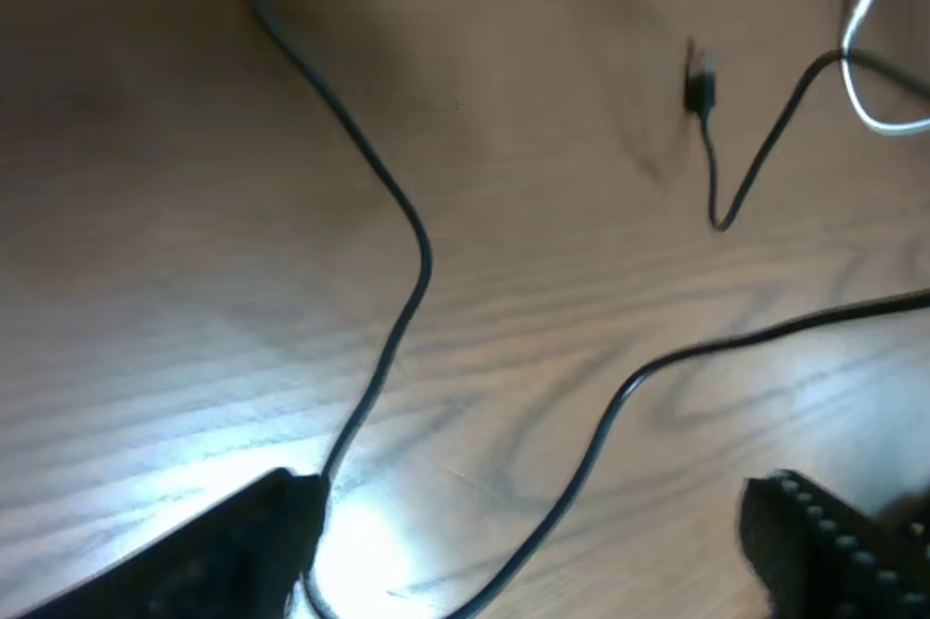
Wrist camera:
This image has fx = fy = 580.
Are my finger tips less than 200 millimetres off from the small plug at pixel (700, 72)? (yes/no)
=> No
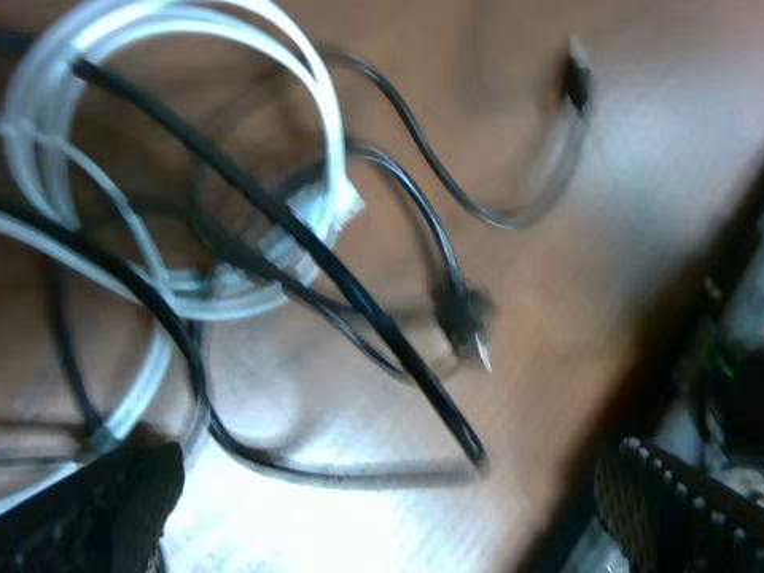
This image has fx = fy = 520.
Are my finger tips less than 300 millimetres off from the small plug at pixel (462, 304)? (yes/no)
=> Yes
